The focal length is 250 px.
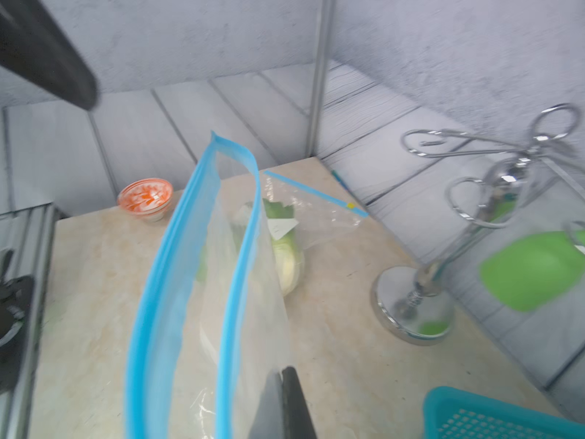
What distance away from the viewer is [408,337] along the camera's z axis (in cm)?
40.6

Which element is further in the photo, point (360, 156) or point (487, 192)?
point (360, 156)

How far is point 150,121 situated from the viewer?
1.819ft

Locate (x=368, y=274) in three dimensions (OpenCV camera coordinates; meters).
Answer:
(0.151, 0.105, 0.492)

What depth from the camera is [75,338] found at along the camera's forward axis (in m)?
0.375

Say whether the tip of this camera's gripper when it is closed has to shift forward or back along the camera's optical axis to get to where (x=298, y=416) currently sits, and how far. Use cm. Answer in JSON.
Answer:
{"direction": "back", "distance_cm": 2.6}

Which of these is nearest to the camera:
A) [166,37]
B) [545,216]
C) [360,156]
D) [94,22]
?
[545,216]

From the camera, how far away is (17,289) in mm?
402

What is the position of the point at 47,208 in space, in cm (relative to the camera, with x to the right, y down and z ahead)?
(-56.0, -2.3, 54.2)

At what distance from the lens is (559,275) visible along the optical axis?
298 mm

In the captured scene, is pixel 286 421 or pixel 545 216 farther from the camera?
pixel 545 216

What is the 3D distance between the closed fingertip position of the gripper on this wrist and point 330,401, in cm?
32.3

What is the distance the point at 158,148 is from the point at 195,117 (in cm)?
11.4

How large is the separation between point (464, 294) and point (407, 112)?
0.345 meters

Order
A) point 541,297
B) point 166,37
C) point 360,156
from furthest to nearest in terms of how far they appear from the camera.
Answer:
point 360,156
point 166,37
point 541,297

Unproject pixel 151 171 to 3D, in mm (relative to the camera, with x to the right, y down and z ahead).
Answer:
(-356, -112, 613)

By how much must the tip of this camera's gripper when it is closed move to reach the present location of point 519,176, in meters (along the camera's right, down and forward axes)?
(0.237, -0.096, 0.173)

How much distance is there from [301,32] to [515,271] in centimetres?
60.6

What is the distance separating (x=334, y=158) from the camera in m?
0.710

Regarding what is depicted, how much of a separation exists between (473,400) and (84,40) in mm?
765

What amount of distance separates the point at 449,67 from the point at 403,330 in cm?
41.0

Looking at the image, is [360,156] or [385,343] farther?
[360,156]

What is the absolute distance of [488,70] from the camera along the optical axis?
0.381 meters

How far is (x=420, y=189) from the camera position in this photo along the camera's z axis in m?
0.512

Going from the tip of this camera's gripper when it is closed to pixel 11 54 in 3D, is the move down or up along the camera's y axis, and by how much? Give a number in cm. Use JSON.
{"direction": "up", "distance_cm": 10.9}

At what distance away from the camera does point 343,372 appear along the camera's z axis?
37.3cm

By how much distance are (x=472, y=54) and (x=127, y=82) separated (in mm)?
616
